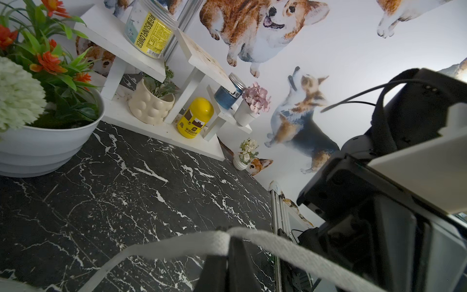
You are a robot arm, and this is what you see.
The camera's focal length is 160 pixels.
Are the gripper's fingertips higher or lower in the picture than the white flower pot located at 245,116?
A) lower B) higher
A
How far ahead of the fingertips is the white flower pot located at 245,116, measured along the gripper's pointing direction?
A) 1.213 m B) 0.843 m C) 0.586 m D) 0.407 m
D
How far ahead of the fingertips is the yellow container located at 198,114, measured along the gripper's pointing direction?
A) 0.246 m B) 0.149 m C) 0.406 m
C
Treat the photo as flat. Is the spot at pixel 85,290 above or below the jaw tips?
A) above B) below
B
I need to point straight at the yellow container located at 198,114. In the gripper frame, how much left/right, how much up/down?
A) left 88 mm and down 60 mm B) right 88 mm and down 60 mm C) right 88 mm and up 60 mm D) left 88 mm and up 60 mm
A
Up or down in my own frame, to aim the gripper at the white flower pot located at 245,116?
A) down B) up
A
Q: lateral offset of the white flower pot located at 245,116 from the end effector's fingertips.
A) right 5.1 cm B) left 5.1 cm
A
